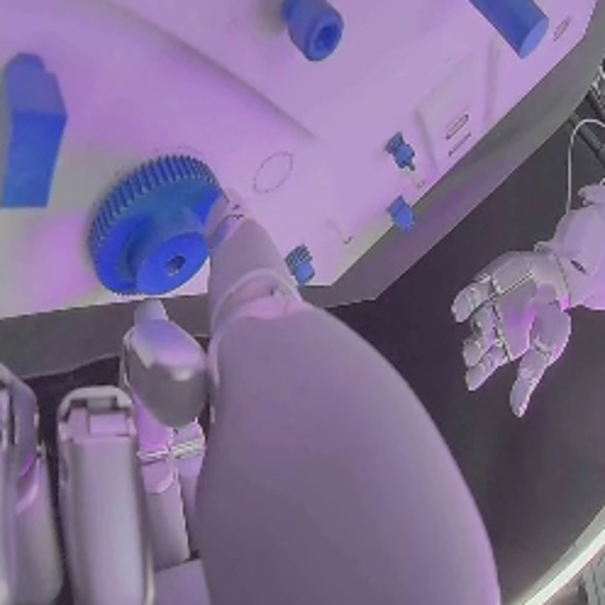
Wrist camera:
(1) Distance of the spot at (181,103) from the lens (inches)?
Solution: Seen from the camera, the spot at (181,103) lies at a depth of 4.1 in.
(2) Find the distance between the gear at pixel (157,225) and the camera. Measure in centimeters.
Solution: The gear at pixel (157,225) sits 11.7 cm from the camera.
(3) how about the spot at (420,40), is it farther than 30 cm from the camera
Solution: No.
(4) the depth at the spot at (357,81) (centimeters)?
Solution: The spot at (357,81) is at a depth of 14.8 cm.
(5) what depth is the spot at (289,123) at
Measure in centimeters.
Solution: Looking through the camera, the spot at (289,123) is about 14.7 cm away.
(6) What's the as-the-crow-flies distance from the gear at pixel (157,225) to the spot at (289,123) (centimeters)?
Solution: Between the gear at pixel (157,225) and the spot at (289,123), the distance is 7.2 cm.
